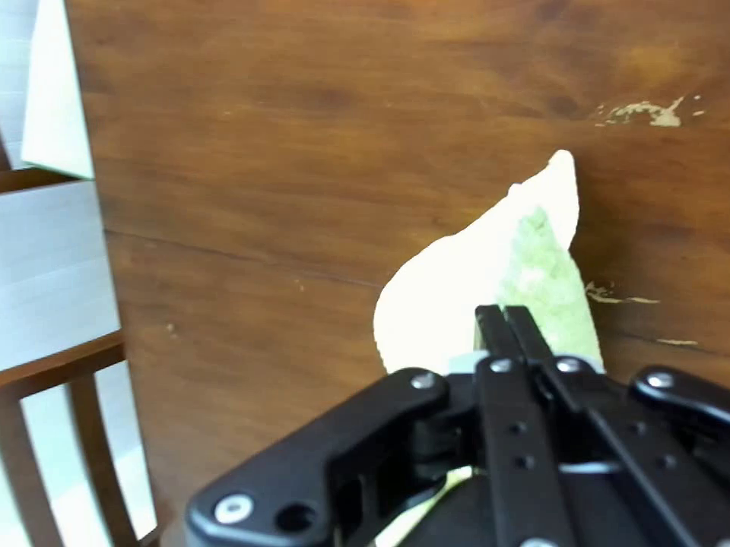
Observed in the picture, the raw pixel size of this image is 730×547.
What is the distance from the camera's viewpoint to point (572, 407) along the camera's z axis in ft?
0.35

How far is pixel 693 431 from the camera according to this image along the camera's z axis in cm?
10.8

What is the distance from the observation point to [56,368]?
783 millimetres

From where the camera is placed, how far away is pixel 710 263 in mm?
334

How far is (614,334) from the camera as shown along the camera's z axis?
0.38m

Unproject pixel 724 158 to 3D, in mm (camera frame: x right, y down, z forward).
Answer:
(211, -68, 314)

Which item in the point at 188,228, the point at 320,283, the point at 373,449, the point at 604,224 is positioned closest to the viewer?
the point at 373,449

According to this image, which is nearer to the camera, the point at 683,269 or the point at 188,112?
the point at 683,269

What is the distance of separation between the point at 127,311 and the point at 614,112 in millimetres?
516

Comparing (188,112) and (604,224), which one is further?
(188,112)

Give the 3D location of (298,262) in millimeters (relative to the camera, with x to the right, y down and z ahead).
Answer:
(-57, -10, 492)

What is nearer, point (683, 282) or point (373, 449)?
point (373, 449)

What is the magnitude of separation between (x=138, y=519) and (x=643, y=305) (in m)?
0.81

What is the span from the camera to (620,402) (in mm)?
101

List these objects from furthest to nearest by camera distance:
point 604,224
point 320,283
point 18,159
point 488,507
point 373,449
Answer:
point 18,159 → point 320,283 → point 604,224 → point 373,449 → point 488,507

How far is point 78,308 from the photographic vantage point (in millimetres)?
1055

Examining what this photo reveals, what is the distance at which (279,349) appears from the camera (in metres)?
0.53

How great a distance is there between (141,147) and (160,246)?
9.6 cm

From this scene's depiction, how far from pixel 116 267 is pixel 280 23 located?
321mm

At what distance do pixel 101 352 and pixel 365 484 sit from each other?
81.1cm

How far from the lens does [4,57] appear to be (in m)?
0.94

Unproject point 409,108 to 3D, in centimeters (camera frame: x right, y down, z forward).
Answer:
(3.2, -11.9, 40.0)

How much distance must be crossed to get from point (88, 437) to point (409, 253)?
621 millimetres
